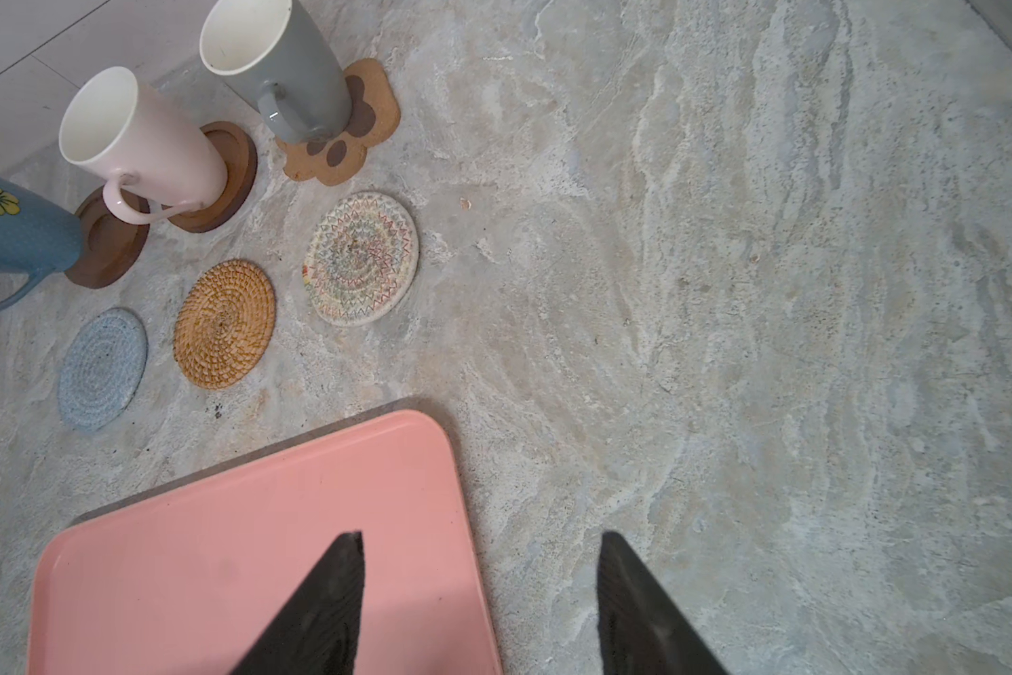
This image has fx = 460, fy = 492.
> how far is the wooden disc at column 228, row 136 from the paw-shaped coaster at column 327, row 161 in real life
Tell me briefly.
Around 128 millimetres, point to point.
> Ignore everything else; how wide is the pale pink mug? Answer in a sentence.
I'd estimate 77 millimetres.
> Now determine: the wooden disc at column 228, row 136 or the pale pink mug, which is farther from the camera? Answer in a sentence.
It's the wooden disc.
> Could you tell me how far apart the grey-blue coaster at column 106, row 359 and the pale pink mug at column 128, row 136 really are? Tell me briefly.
About 209 millimetres, straight-line.
